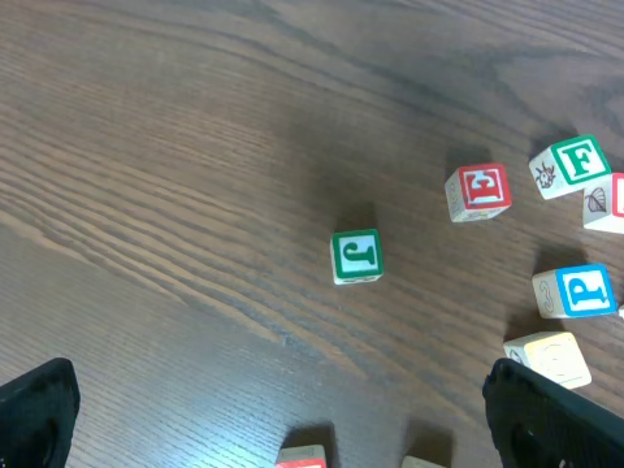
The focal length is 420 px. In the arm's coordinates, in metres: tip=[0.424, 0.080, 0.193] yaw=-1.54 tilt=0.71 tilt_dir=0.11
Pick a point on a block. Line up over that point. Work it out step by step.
Block: at (570, 163)
Spot straight below the gripper: (294, 356)
Gap right in the image ≈ 0.180 m
Gap up in the image ≈ 0.124 m
Image right, in the arm's axes = (cos(yaw), sin(yaw)) = (cos(-1.54), sin(-1.54)) = (0.031, -1.000)
Image up, in the arm's axes = (-sin(yaw), cos(yaw)) = (1.000, 0.031)
Move = gap right × image right + gap up × image up = 0.180 × (0.031, -1.000) + 0.124 × (1.000, 0.031) = (0.130, -0.176) m
Target = tip + move = (0.424, 0.080) + (0.130, -0.176) = (0.554, -0.096) m
Distance to move = √(0.130² + (-0.176)²) = 0.219 m
Lined up before moving (within 0.02 m)? 0.219 ≥ 0.02, so no
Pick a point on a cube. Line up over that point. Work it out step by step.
Cube: at (573, 287)
Spot straight below the gripper: (294, 356)
Gap right in the image ≈ 0.171 m
Gap up in the image ≈ 0.043 m
Image right, in the arm's axes = (cos(yaw), sin(yaw)) = (cos(-1.54), sin(-1.54)) = (0.031, -1.000)
Image up, in the arm's axes = (-sin(yaw), cos(yaw)) = (1.000, 0.031)
Move = gap right × image right + gap up × image up = 0.171 × (0.031, -1.000) + 0.043 × (1.000, 0.031) = (0.048, -0.170) m
Target = tip + move = (0.424, 0.080) + (0.048, -0.170) = (0.472, -0.090) m
Distance to move = √(0.048² + (-0.170)²) = 0.177 m
Lined up before moving (within 0.02 m)? 0.177 ≥ 0.02, so no
